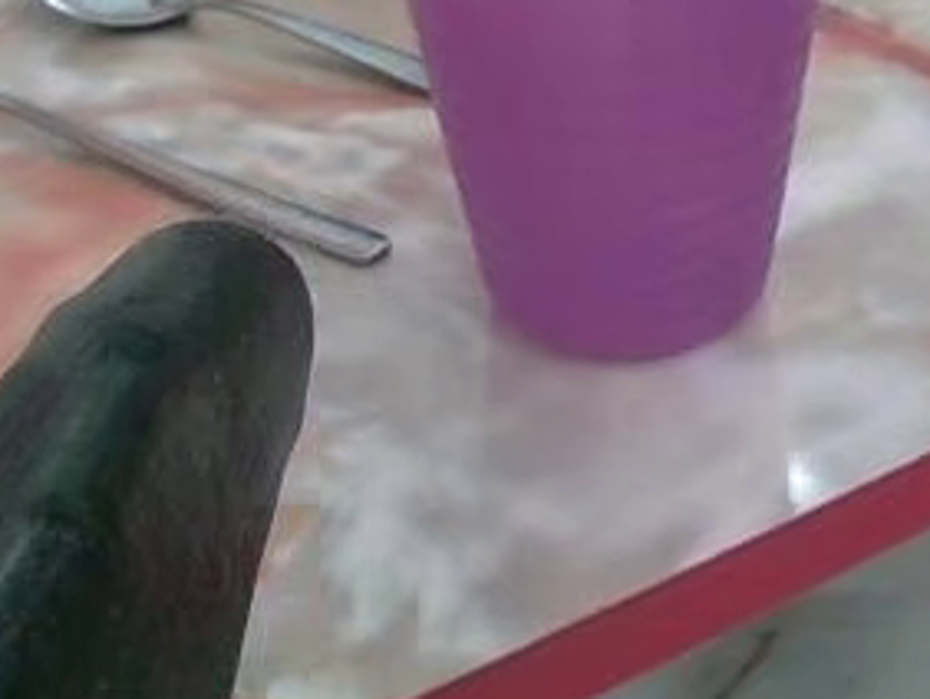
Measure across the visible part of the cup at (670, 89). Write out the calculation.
Real size ~ 6.1 cm
Edge pixels: (430, 89), (803, 89)
Size in pixels = 803 - 430 = 373 px
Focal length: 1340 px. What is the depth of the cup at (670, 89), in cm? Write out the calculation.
Depth = focal length * real size / size in pixels = 1340 * 6.1 / 373 = 21.9 cm
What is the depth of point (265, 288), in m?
0.094
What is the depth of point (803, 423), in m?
0.225
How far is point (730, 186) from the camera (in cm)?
22.2
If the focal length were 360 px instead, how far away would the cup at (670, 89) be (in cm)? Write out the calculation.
Depth = focal length * real size / size in pixels = 360 * 6.1 / 373 = 5.9 cm
